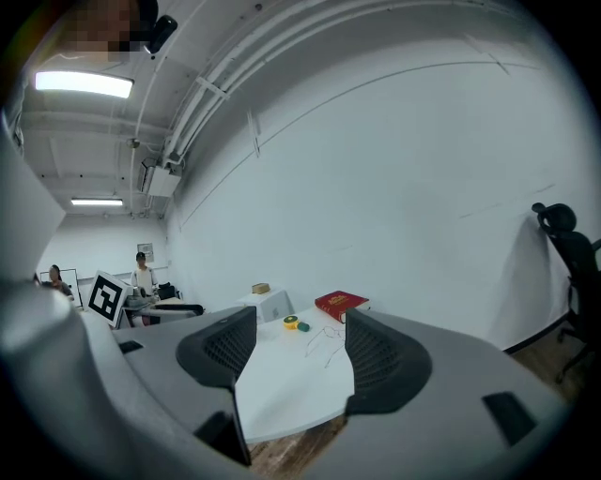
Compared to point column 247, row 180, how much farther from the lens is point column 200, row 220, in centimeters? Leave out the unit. 68.6
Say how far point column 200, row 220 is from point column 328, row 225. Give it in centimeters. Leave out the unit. 208.2
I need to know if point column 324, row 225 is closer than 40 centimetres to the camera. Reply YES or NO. NO.
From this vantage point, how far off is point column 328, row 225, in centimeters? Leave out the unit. 90.1
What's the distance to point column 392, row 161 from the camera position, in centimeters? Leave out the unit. 66.2
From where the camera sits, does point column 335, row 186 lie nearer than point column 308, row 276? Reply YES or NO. YES.
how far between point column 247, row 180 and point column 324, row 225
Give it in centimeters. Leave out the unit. 92.5
